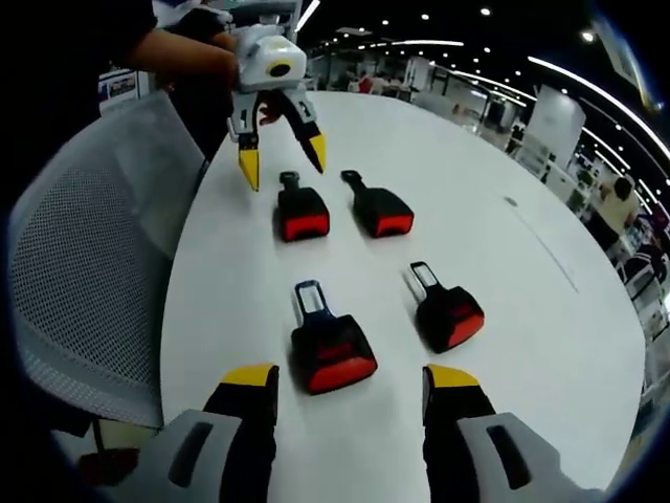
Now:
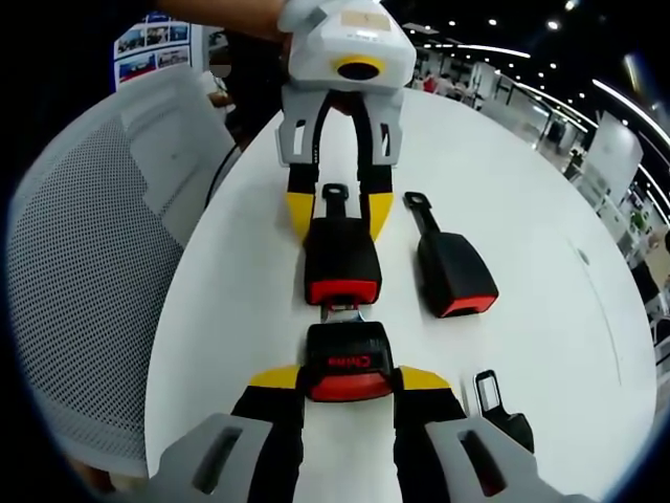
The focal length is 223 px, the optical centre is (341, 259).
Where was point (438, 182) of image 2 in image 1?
[367, 163]
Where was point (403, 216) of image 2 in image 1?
[342, 186]
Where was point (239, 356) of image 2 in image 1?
[242, 282]
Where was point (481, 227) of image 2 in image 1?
[403, 186]
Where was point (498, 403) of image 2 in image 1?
[436, 282]
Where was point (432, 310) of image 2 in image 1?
[370, 234]
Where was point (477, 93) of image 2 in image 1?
[413, 87]
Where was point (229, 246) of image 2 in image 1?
[221, 222]
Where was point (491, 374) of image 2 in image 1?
[423, 264]
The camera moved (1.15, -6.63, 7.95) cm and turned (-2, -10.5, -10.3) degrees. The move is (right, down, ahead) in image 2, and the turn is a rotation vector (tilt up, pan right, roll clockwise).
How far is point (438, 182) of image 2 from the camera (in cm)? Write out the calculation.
In image 1: (367, 163)
Lens distortion: too large to triangulate
Depth ≈ 28.6 cm
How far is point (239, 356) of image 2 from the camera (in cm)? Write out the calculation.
In image 1: (242, 282)
Lens distortion: too large to triangulate
Depth ≈ 13.1 cm
